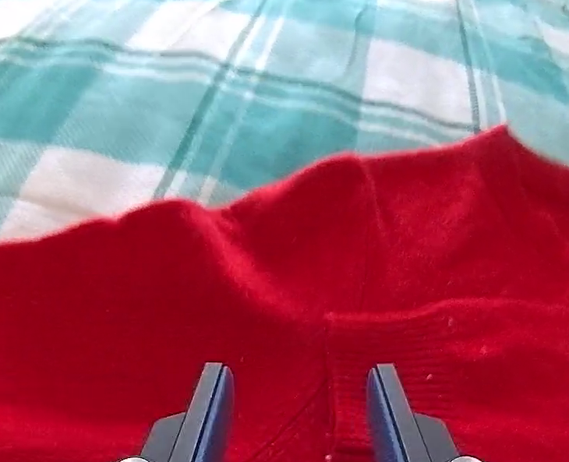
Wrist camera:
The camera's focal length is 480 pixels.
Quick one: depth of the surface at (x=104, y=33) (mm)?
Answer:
314 millimeters.
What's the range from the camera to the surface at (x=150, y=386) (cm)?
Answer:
16.9 centimeters.
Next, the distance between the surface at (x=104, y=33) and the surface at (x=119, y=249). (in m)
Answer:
0.208 meters.
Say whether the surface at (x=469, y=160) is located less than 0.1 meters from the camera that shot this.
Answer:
No.
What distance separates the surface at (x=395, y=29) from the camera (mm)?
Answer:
358 millimeters.
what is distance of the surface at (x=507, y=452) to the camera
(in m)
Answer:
0.161 meters.
